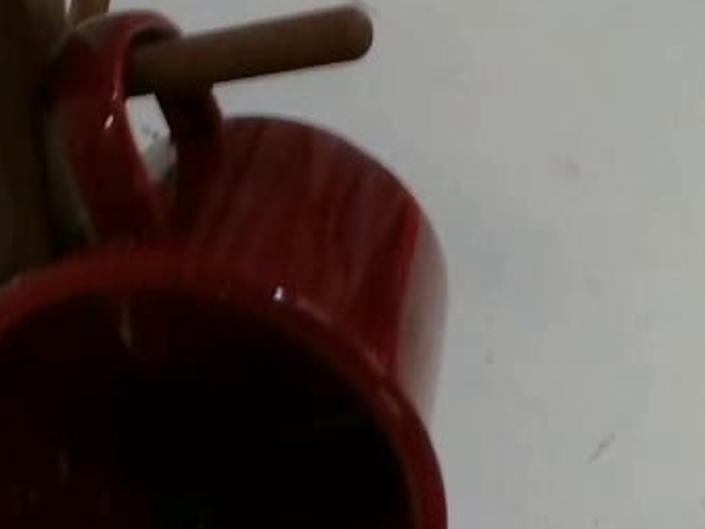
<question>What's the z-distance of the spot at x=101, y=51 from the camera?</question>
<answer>8.9 inches</answer>
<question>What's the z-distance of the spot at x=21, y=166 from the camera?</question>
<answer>9.6 inches</answer>
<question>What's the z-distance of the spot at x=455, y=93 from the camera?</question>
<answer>23.5 inches</answer>
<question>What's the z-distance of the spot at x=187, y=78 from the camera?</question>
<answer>8.8 inches</answer>
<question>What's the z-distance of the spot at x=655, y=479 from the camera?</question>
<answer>20.0 inches</answer>
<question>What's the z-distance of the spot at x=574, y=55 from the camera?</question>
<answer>24.3 inches</answer>
